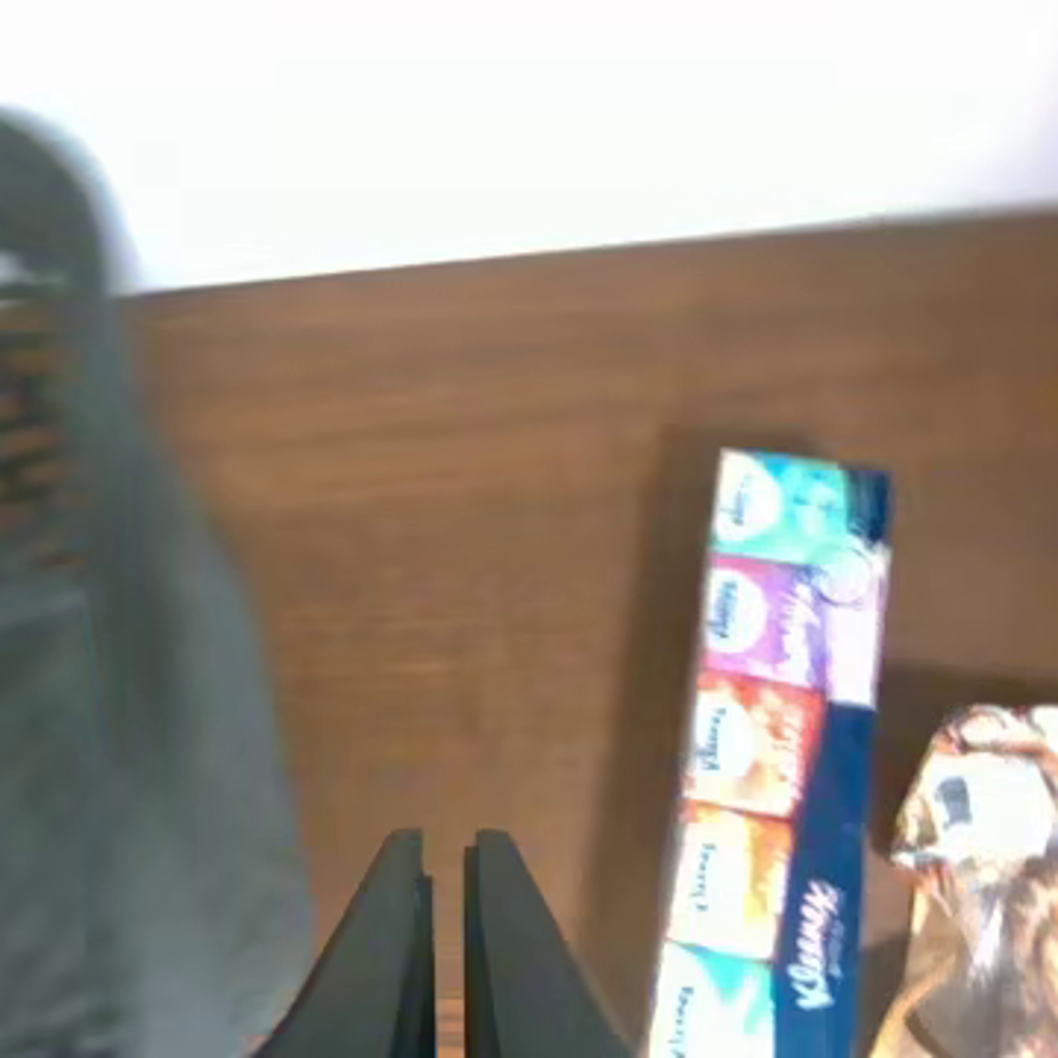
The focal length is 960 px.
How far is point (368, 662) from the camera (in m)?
0.477
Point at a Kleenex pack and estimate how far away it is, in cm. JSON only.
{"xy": [771, 765], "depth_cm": 38.5}
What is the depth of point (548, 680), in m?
0.464
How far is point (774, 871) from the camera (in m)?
0.370
